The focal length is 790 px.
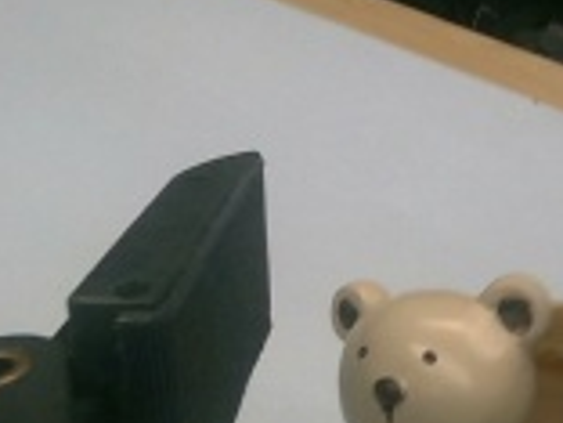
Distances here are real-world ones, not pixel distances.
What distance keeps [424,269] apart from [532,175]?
8.5 centimetres

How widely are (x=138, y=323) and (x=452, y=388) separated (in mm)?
50

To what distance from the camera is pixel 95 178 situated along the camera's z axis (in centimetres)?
31.0

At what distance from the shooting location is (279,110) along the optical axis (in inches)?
14.19

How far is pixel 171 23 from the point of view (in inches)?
17.03

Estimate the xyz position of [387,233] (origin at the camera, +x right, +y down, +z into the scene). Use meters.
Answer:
(0.040, 0.008, 0.290)

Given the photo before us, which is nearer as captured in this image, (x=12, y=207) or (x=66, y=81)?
(x=12, y=207)

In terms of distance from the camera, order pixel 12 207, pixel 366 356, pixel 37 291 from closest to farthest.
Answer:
pixel 366 356 < pixel 37 291 < pixel 12 207

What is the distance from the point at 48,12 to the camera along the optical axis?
0.432 m

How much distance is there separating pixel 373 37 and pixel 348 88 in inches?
2.60

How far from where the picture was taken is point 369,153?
0.333 metres

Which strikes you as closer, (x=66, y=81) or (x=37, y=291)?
(x=37, y=291)

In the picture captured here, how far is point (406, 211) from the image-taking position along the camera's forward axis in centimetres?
30.1

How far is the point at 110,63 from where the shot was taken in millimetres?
388

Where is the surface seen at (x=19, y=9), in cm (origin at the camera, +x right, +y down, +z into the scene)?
(-13.5, -10.7, 43.2)

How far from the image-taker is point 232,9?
1.491 ft

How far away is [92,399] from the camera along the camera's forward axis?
6.7cm

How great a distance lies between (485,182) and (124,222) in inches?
5.63

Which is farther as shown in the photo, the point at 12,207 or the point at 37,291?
the point at 12,207

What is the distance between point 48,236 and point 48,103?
0.310ft

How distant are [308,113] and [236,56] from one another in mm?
67

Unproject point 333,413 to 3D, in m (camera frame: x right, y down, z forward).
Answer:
(0.015, 0.056, 0.222)

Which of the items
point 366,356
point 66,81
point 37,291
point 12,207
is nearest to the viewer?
point 366,356
